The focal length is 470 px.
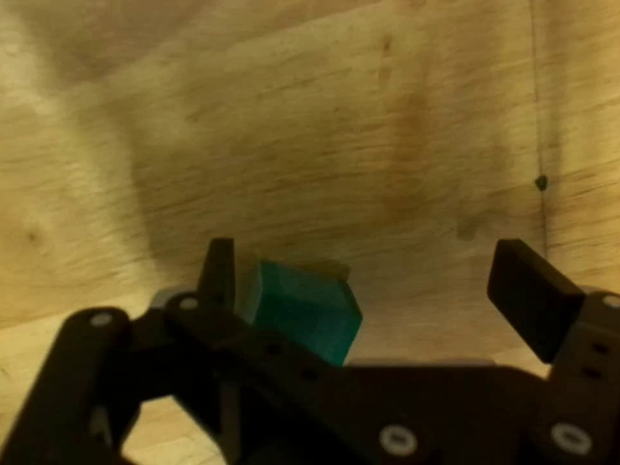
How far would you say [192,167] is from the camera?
0.164 m

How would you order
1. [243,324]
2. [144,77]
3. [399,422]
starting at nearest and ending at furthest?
[399,422]
[243,324]
[144,77]

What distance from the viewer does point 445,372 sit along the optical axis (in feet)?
0.313

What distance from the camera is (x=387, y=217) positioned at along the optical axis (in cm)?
17.9

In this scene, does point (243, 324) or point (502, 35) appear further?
point (502, 35)

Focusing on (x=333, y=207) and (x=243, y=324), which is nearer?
(x=243, y=324)

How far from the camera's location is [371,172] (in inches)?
6.79

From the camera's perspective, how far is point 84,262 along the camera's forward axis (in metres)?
0.171

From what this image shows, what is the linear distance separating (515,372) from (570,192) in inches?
4.43

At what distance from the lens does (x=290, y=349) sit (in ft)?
0.297

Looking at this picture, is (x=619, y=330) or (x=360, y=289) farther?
(x=360, y=289)

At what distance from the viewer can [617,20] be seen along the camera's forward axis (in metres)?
0.166

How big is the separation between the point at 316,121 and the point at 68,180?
0.089 meters

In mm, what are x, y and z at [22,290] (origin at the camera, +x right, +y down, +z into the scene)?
(-108, 22, 172)

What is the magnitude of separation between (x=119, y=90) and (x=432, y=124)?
10.7 centimetres

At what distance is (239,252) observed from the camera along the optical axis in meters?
0.177

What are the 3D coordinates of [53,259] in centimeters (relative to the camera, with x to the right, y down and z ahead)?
(-9.5, 1.0, 16.9)

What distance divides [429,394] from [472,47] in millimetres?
122

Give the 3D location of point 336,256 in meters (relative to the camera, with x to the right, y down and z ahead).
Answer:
(0.010, 0.009, 0.182)

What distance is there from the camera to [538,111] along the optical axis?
17.3 centimetres

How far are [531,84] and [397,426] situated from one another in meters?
0.142

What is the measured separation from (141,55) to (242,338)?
10.4cm

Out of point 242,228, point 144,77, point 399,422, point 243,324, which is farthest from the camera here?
point 242,228
